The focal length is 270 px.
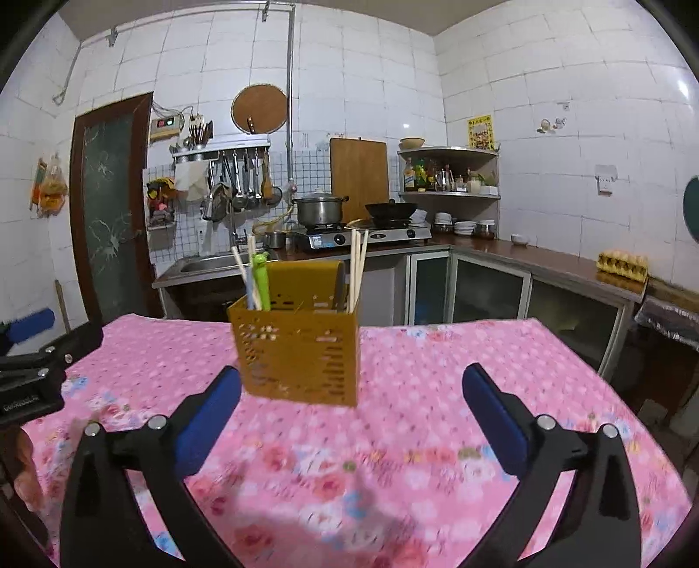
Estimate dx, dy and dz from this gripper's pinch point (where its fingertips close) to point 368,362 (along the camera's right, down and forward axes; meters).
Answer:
(0.028, 0.081, 0.277)

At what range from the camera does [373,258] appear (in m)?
1.350

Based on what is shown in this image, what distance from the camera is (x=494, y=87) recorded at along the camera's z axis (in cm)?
136.8

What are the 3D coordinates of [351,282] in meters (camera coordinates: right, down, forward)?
(0.002, -0.006, 0.339)

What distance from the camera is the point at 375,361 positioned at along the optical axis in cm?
40.7

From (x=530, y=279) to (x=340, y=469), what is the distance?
45.49 inches

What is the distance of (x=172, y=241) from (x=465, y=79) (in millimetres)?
2485

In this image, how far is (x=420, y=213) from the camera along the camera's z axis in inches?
72.96

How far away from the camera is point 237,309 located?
0.972 feet

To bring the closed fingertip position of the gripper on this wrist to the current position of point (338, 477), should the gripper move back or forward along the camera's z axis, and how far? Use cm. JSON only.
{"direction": "forward", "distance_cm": 8.6}

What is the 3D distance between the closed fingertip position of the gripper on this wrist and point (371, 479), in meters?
0.171

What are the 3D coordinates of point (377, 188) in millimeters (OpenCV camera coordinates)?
(189, -692, 1807)

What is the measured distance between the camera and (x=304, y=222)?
136.8 centimetres

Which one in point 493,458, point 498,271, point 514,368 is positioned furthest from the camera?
point 498,271

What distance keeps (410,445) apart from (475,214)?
1977 millimetres

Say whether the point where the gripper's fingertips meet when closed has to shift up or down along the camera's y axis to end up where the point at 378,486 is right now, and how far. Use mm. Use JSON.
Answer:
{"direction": "down", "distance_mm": 152}

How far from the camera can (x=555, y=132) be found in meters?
1.095

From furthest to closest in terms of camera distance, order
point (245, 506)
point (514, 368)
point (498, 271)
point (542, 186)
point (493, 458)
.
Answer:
point (542, 186)
point (498, 271)
point (514, 368)
point (493, 458)
point (245, 506)

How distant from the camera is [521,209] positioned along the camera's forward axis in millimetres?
1506

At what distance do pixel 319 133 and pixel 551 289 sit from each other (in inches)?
63.84

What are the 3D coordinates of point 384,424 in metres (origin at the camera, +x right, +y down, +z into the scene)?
(0.039, 0.160, 0.283)

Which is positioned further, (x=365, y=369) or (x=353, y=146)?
(x=353, y=146)

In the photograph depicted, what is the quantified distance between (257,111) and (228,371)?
1.759 meters

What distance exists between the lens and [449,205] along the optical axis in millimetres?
1976

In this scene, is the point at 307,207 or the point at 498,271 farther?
the point at 307,207

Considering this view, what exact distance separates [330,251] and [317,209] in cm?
24.5

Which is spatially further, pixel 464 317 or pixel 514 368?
pixel 464 317
